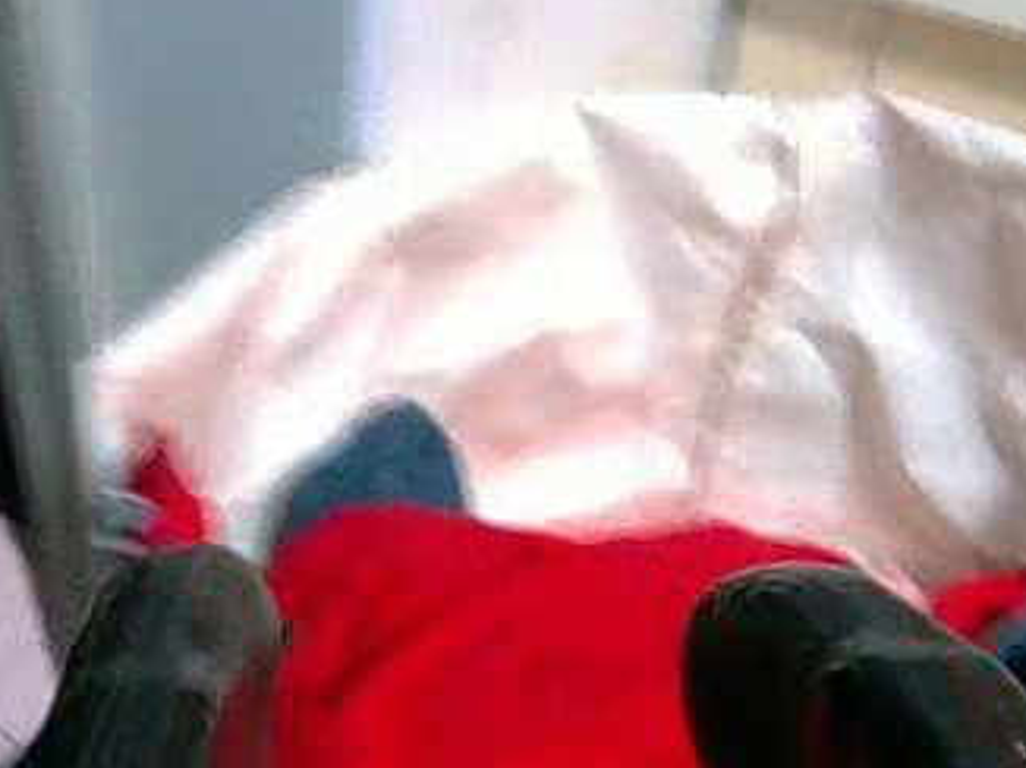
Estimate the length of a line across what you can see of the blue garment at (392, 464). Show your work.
Actual size ~ 5.2 cm
Edges: (290, 486), (453, 451)
Size in pixels = sqrt((453 - 290)**2 + (486 - 451)**2) = 167 px
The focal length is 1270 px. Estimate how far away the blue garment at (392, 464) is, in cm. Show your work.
Depth = focal length * actual size / size in pixels = 1270 * 5.2 / 167 = 39.5 cm
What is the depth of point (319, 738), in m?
0.311
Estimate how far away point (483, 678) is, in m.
0.322
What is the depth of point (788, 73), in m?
0.545
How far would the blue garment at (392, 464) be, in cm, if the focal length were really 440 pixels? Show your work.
Depth = focal length * actual size / size in pixels = 440 * 5.2 / 167 = 13.7 cm
